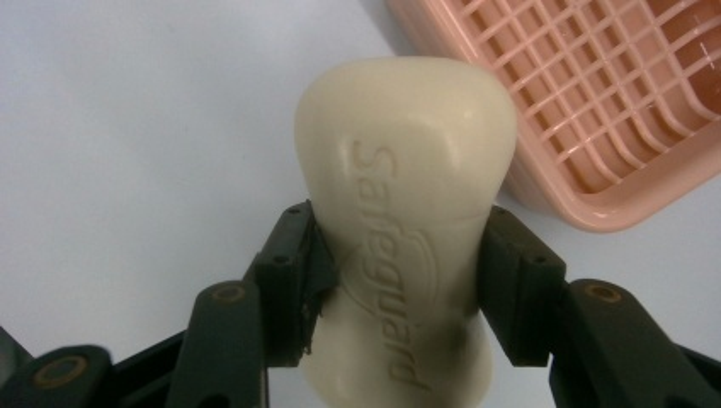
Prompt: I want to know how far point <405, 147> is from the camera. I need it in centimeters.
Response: 7.2 cm.

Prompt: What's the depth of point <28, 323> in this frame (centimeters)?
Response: 16.1 cm.

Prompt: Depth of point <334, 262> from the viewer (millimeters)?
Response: 84 mm.

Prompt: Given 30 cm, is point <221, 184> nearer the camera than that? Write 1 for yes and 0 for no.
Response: 1

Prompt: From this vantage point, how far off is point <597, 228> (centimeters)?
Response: 12.0 cm.

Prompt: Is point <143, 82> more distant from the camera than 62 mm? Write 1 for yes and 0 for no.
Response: 1

